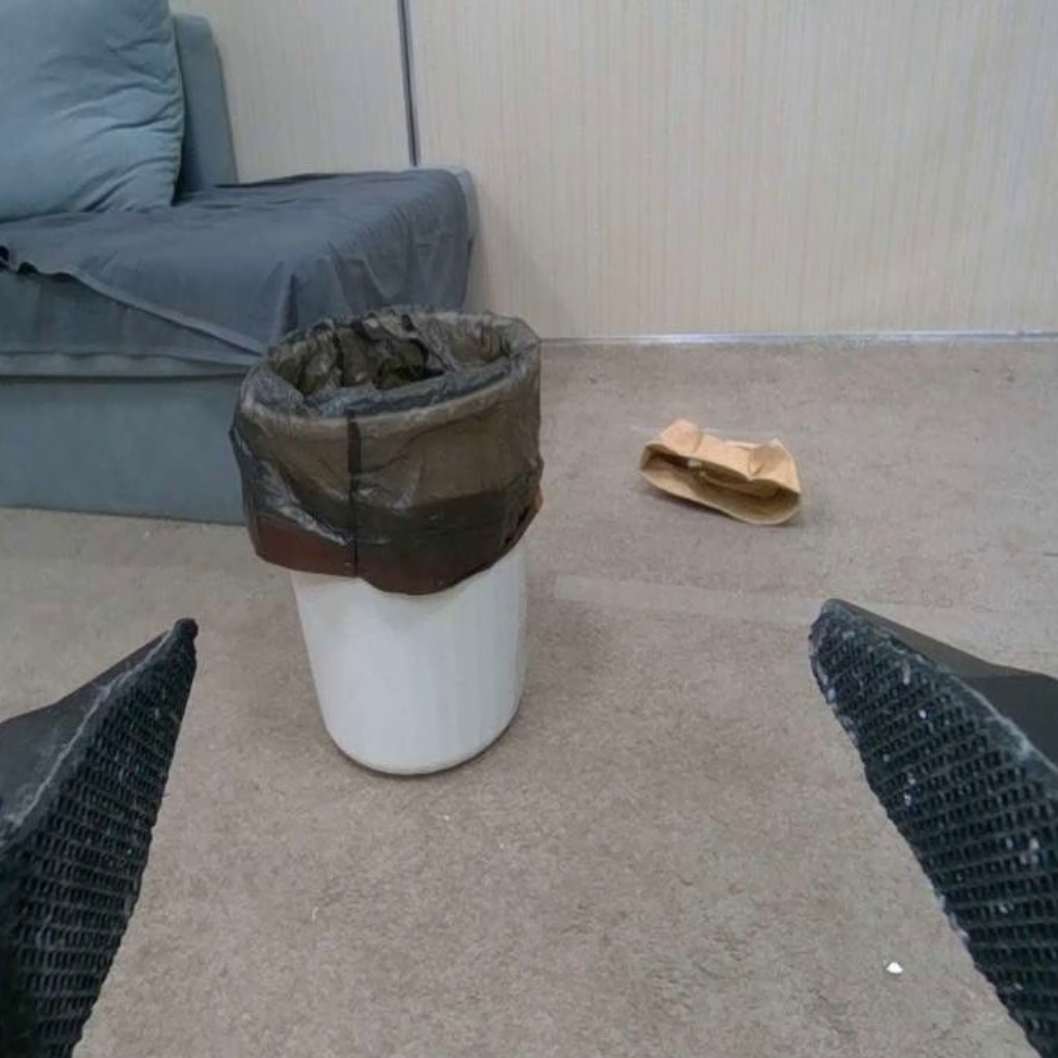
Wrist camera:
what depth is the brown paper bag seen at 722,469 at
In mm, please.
approximately 964mm
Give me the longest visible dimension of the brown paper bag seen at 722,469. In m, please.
approximately 0.206m
